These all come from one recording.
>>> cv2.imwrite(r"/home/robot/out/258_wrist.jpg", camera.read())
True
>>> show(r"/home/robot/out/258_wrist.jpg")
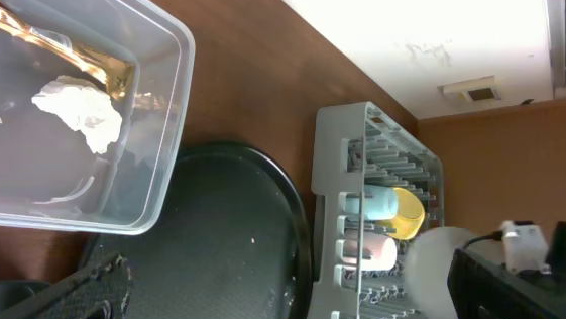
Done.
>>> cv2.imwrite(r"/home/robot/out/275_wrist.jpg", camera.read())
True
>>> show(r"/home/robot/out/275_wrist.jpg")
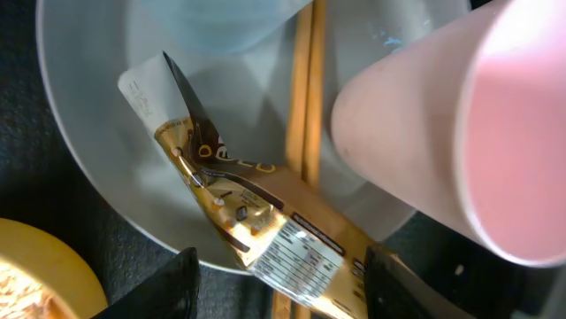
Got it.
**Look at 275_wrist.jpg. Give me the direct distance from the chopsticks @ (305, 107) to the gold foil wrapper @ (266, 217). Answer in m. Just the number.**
0.058

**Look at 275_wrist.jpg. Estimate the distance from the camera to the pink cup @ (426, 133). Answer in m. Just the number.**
0.075

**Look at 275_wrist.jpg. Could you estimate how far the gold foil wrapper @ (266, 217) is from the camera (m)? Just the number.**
0.102

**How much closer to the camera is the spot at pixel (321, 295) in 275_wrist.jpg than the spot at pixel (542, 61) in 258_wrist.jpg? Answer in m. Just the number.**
0.594

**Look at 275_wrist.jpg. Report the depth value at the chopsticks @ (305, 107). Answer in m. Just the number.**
0.135

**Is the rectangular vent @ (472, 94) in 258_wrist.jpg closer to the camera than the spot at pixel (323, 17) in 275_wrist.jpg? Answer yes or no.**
no

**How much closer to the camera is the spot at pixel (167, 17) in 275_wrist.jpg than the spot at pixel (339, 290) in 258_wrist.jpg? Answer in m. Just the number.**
0.398

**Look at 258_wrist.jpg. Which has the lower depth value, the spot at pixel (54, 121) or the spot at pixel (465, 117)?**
spot at pixel (54, 121)

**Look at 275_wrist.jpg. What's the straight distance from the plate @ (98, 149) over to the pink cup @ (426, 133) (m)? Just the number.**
0.118

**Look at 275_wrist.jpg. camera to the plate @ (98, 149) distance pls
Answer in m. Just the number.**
0.114

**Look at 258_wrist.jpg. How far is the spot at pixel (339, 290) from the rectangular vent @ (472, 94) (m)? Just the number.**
0.656

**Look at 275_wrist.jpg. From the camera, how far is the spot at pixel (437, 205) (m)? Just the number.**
0.081

